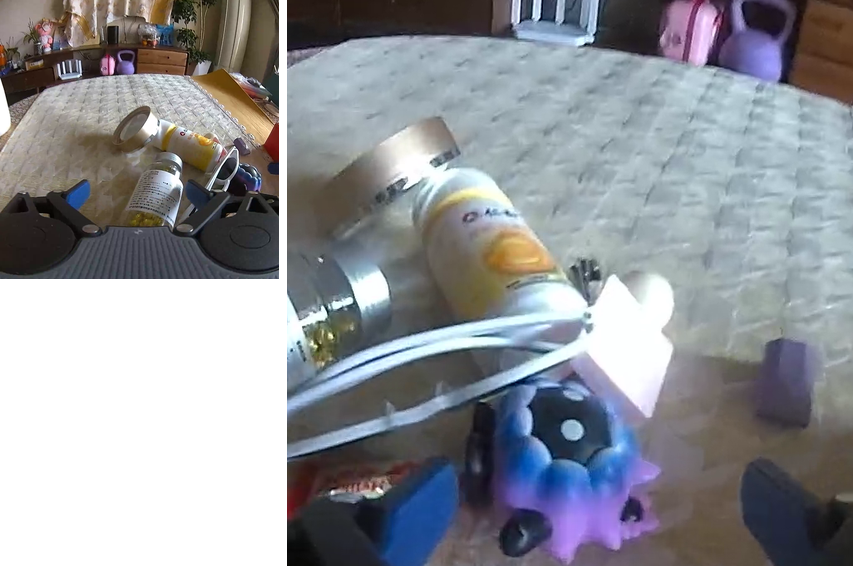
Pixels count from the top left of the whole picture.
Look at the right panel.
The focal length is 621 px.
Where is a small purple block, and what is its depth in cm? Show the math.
Pixel: (789, 381)
Edge pixels: (756, 379), (813, 386)
Size in pixels = √((813 - 756)² + (386 - 379)²) = 57 px
Real size ≈ 2.3 cm
Depth = focal length × real size / size in pixels = 621 × 2.3 / 57 = 25.1 cm
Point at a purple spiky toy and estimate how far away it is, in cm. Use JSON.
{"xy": [569, 465], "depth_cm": 15.9}
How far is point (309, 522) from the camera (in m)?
0.079
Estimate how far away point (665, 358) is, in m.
0.246
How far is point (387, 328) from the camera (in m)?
0.234
